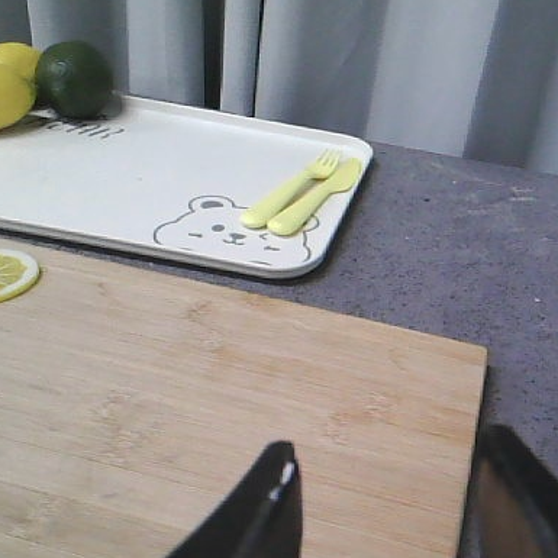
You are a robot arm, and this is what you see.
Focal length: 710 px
Question: depth of the wooden cutting board at pixel (100, 403)
1: 35.1 centimetres
2: 73.3 centimetres
3: 16.8 centimetres
Answer: 1: 35.1 centimetres

Question: Horizontal alignment with the wooden cutting board at pixel (100, 403) requires moving which way, left or right?
1: left
2: right
Answer: 1: left

